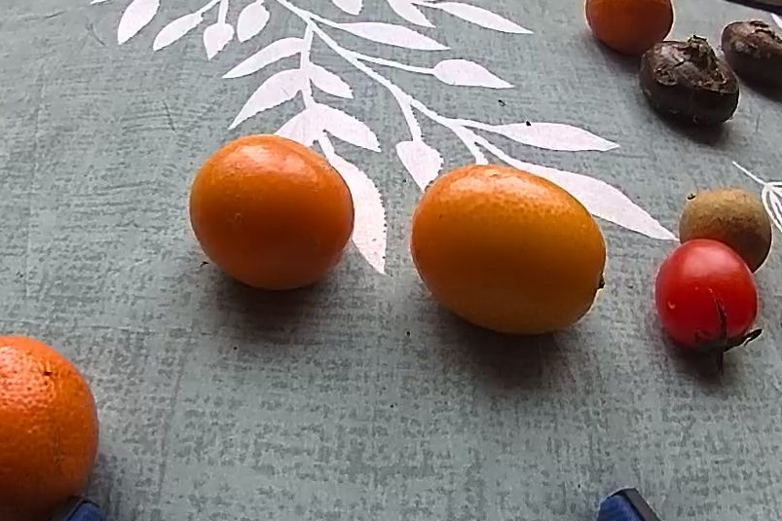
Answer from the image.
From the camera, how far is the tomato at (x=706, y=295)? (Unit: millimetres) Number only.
122
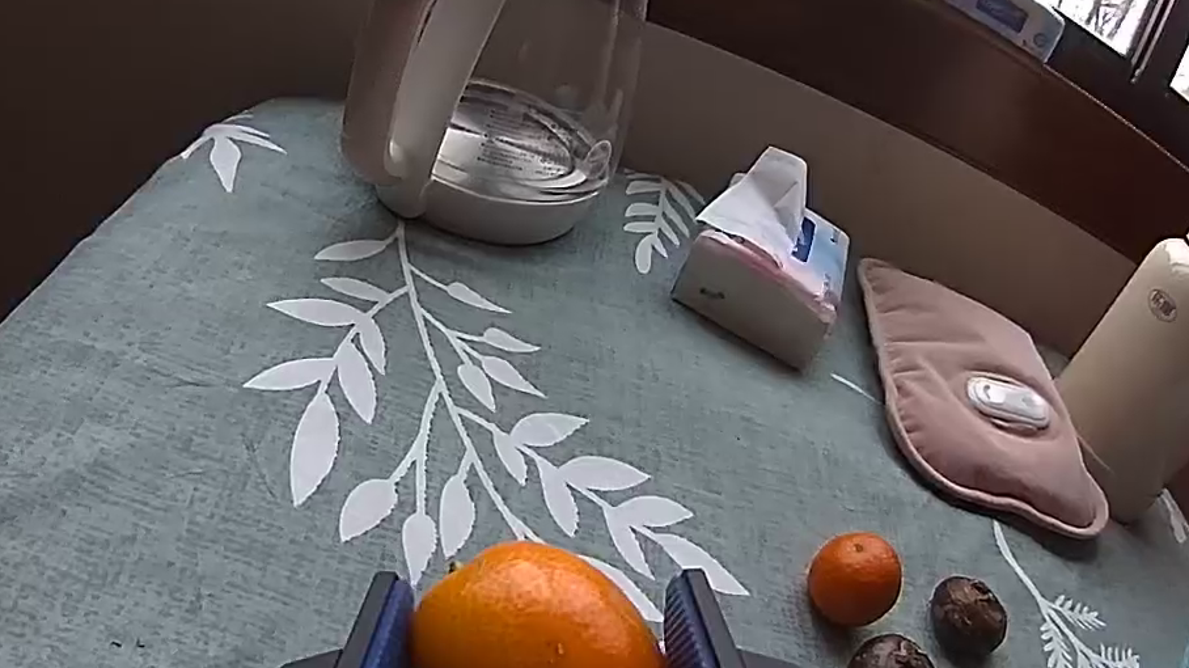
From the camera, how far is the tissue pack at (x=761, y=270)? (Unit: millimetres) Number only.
436
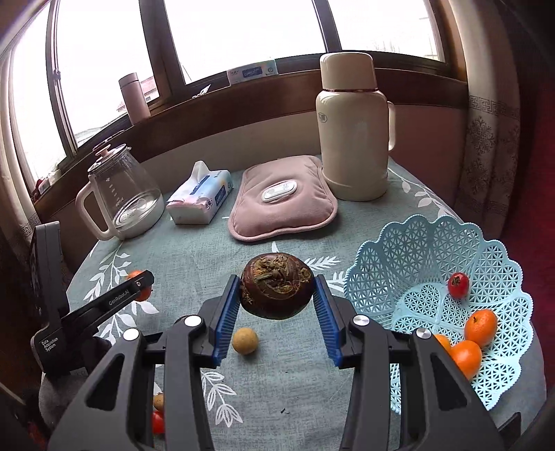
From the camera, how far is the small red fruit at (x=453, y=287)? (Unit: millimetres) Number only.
161
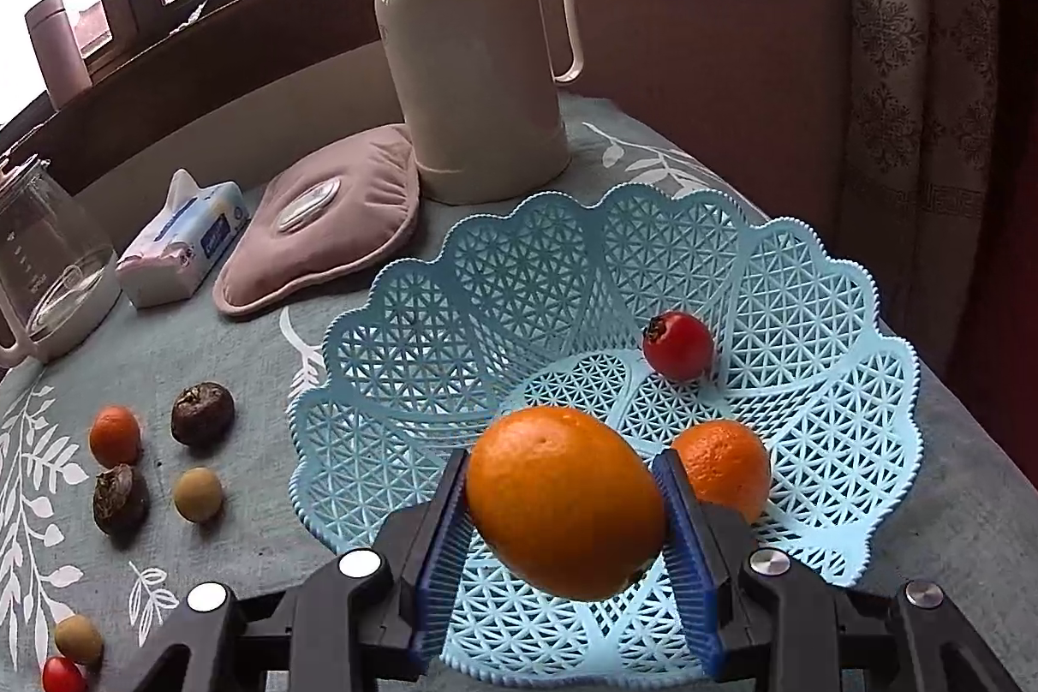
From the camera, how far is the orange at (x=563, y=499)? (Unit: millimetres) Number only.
94
